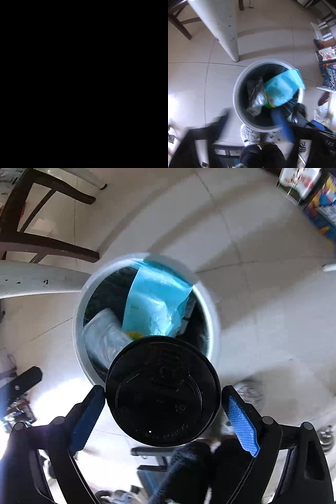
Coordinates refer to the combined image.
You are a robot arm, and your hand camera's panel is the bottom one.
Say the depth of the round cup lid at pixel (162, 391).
11.3 centimetres

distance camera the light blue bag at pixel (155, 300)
21.2 centimetres

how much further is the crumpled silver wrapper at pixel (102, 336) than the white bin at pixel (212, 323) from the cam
7.2 centimetres

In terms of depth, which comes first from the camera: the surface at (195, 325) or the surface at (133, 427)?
the surface at (133, 427)

